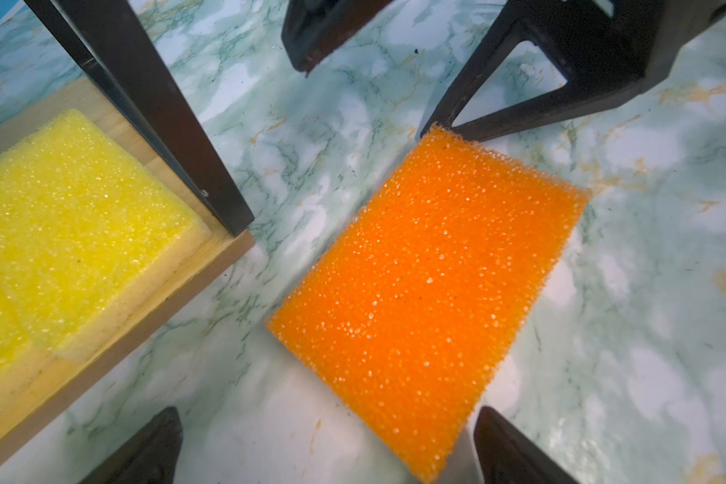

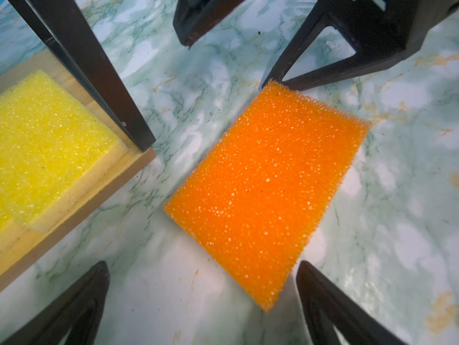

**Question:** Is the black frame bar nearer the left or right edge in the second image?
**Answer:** Left

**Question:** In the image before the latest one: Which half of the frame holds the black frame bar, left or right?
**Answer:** Left

